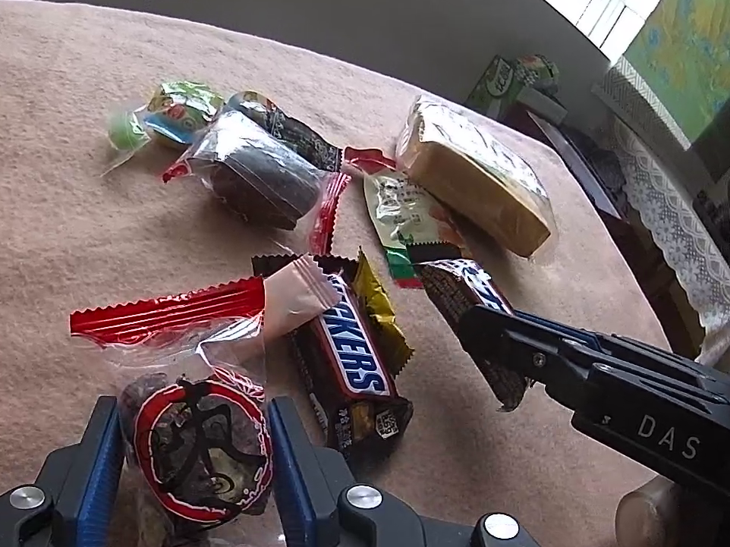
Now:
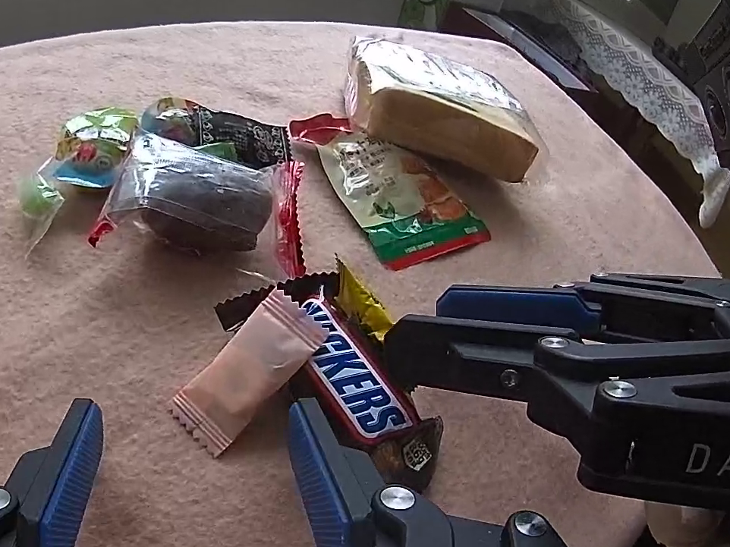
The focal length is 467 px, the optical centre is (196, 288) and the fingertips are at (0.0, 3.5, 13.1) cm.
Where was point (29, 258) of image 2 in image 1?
[104, 178]
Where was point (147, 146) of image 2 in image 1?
[231, 119]
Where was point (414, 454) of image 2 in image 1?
[384, 423]
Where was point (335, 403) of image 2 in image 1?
[332, 356]
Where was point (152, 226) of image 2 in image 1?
[216, 184]
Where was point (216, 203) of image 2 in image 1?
[277, 180]
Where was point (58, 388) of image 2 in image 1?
[104, 280]
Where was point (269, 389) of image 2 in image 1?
[282, 329]
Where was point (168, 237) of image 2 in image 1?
[226, 197]
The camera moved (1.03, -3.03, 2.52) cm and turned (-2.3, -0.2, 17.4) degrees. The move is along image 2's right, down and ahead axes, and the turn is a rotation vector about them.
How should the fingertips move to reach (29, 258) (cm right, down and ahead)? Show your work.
In image 1: (104, 178)
Lens distortion: small
Without the rotation = (104, 178) rotated by (2.3, 0.2, -17.4) degrees = (73, 191)
Shift in y = 191 - 258 = -67 px
Pixels from centre = 191 - 288 = -97 px
Depth = (focal length * move down - pixels from centre * move ahead) / shift = (467 * (-3.03) - (-97) * 2.52) / (-67) = (-1415.01 - (-244.44)) / (-67) = -1170.57 / (-67) = 17.5 cm
Right of the camera: about -6.6 cm
Down from the camera: about -1.2 cm
From the fingertips = (right, down, depth) - fingertips = (-6.6, -1.2, 17.5) - (0.0, 3.5, 13.1) = (-6.6, -4.7, 4.4) cm
If I closed now, would that point be between the fingertips? no
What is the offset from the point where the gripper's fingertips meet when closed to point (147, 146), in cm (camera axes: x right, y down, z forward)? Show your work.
In image 1: (231, 119)
Lens distortion: too large to triangulate
Estimated depth: about 16.2 cm
Right of the camera: about -1.7 cm
Down from the camera: about -5.1 cm
From the fingertips = (right, down, depth) - fingertips = (-1.7, -5.1, 16.2) - (0.0, 3.5, 13.1) = (-1.7, -8.6, 3.1) cm
If I closed now, would that point be between the fingertips? no
